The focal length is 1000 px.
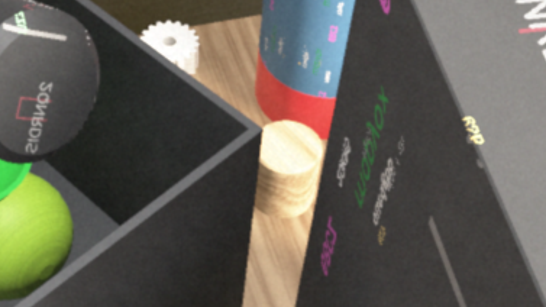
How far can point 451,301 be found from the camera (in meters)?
0.335

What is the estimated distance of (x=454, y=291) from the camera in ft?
1.088

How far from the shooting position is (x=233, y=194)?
0.459 meters

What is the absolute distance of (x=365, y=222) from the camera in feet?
1.385

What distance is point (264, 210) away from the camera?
2.036 ft

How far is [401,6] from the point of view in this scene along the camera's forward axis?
13.87 inches
